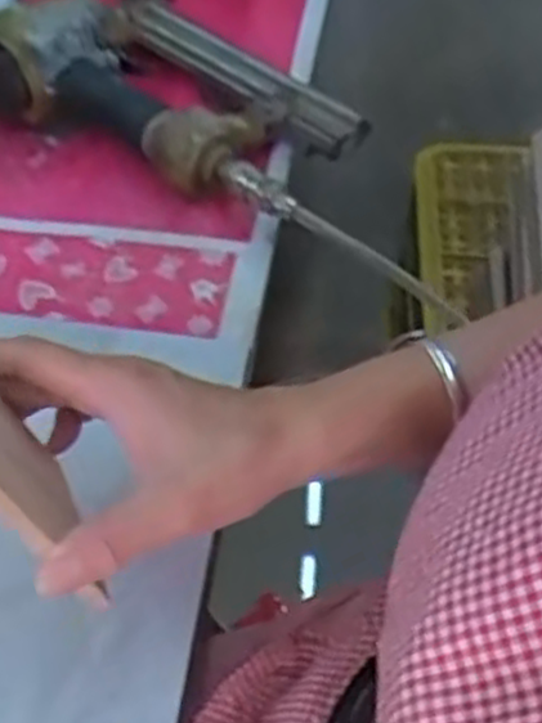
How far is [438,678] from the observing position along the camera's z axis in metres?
0.233

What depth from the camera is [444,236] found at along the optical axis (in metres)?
1.155

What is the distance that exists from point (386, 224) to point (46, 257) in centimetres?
138.8

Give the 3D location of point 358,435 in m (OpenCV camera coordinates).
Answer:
(0.036, 0.031, 0.394)

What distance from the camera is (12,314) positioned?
1.770ft

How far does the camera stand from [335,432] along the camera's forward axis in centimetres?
39.1

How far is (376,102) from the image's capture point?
5.758ft

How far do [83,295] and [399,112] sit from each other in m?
1.372

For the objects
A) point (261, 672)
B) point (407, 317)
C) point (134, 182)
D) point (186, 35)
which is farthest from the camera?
point (407, 317)

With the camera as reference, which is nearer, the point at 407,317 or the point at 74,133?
the point at 74,133

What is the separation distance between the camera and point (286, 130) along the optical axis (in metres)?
0.631

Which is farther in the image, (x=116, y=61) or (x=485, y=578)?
(x=116, y=61)

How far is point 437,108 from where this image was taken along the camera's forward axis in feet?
6.258

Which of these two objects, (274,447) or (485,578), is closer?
(485,578)

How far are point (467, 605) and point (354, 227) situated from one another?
63.73 inches

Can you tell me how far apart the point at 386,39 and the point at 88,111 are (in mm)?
1182

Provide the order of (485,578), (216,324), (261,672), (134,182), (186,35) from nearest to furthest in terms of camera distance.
(485,578), (261,672), (216,324), (134,182), (186,35)

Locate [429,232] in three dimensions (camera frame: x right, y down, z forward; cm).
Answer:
(19.0, -15.5, 115.9)

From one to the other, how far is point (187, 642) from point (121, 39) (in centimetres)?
43.0

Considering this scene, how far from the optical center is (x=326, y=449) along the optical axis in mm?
390

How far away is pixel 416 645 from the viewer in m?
0.241

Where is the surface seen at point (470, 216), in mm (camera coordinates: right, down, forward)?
(241, -175, 1171)
